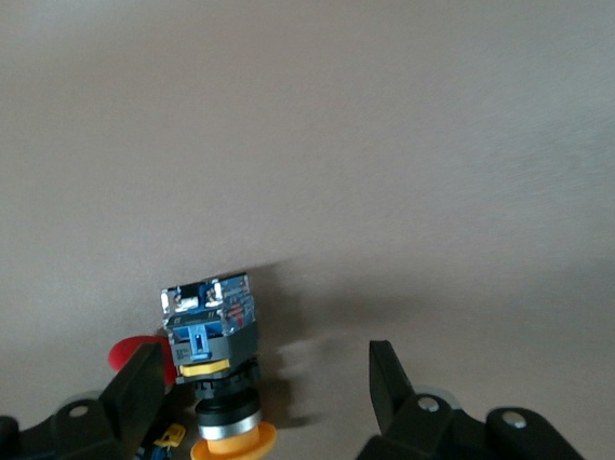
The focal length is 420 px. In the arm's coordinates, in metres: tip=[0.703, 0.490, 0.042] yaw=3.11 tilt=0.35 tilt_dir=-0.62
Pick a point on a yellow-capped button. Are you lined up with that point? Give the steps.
Yellow-capped button: at (209, 357)
Going straight down, the gripper lands at: (296, 330)
Offset right in the picture ≈ -0.029 m
Offset up in the picture ≈ -0.005 m
Picture right, in the arm's axes = (cos(yaw), sin(yaw)) = (cos(3.11), sin(3.11)) = (-1.000, 0.032)
Picture up, in the arm's axes = (-sin(yaw), cos(yaw)) = (-0.032, -1.000)
Move = offset right * picture right + offset up * picture up = -0.029 * (-1.000, 0.032) + (-0.005) * (-0.032, -1.000) = (0.029, 0.004) m
Goal = tip + move = (0.703, 0.490) + (0.029, 0.004) = (0.732, 0.494) m
Length of the move = sqrt(0.029^2 + 0.004^2) = 0.029 m
Lined up (within 0.02 m)? 0.029 >= 0.02, so no
